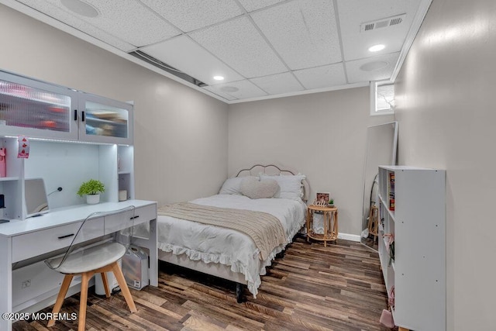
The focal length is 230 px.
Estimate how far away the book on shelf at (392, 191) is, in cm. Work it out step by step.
Edges: (391, 172), (391, 211)
Physical size ~ 33.6 cm
Size in the image = 211 - 172 = 39 px
Depth = focal length * physical size / size in the image = 230 * 33.6 / 39 = 198.2 cm
